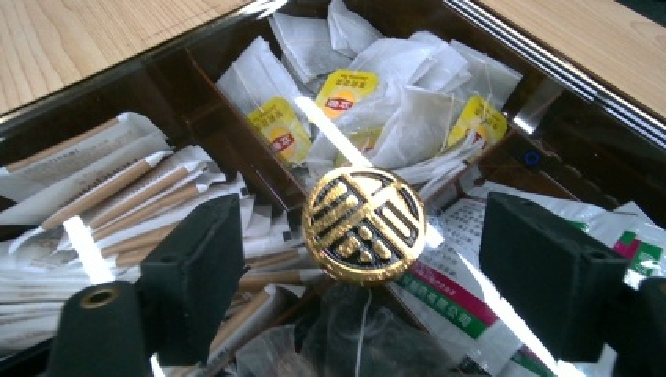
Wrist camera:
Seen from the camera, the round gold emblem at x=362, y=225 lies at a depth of 8.8 cm.
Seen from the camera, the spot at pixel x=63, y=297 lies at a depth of 11.0 cm.
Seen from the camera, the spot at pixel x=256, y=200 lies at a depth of 16.3 cm.
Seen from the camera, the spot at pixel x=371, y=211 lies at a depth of 9.0 cm.
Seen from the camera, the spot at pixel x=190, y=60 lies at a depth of 15.7 cm.
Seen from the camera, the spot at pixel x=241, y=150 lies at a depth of 18.3 cm.
